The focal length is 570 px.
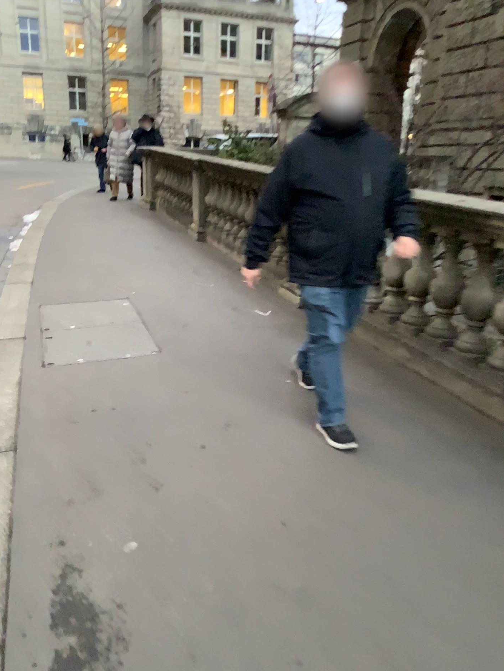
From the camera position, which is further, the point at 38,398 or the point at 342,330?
the point at 38,398

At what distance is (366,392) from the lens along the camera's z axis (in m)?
3.24

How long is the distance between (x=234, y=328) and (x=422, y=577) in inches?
100

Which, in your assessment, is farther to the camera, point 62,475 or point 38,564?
point 62,475

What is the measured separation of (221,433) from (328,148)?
4.67ft

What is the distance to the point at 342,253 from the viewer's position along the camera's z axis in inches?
103

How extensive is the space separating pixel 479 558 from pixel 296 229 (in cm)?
154

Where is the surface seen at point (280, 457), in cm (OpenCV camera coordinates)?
(13, 55, 256)

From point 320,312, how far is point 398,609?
4.40 ft

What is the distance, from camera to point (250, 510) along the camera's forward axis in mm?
2203

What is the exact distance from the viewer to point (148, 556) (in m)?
1.95

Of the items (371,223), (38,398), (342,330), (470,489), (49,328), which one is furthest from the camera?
(49,328)

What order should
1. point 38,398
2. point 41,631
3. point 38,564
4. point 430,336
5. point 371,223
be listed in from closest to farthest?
1. point 41,631
2. point 38,564
3. point 371,223
4. point 38,398
5. point 430,336

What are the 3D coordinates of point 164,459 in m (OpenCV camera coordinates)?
(-0.39, 0.55, 2.52)

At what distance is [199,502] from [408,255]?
216cm

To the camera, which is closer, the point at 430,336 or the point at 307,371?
the point at 307,371

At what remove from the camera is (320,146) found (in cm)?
257

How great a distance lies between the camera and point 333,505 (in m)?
2.24

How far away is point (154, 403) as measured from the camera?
9.93ft

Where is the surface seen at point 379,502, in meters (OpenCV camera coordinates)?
(0.51, 0.66, 2.27)

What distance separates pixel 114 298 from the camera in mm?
4827

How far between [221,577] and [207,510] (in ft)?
1.16

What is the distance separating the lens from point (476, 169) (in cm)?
417
